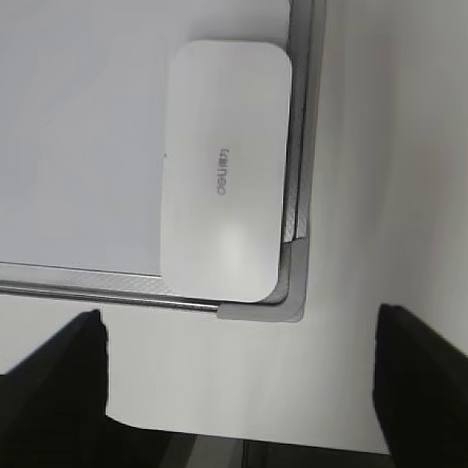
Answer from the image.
Looking at the gripper, is the grey corner cap at (262,309) off to its left or its right?
Answer:
right
Fingertips to the eraser at (225,163), what's the distance? Answer in inches. Number only.
Answer:
6.8
how far do the fingers have to go forward to get to the grey corner cap at (262,309)
Answer in inches. Number only.
Answer:
5.9
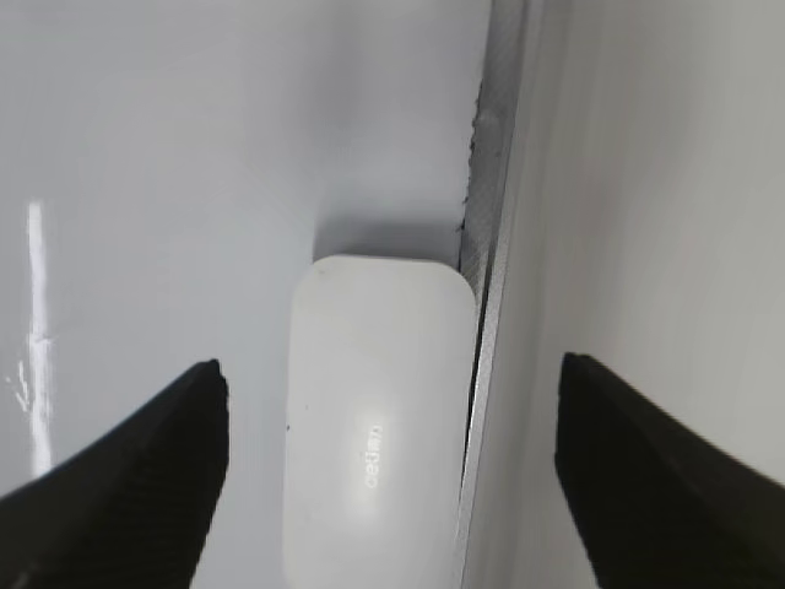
Fingertips to the eraser at (378,430), what's the distance? Answer in inches. Number only.
Answer:
5.1
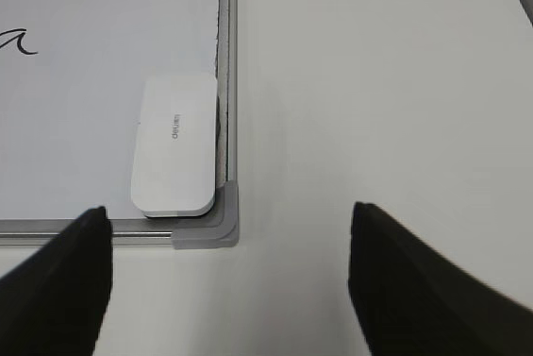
Fingertips to the eraser at (174,152), what's the distance? Answer in inches. Number only.
Answer:
9.2
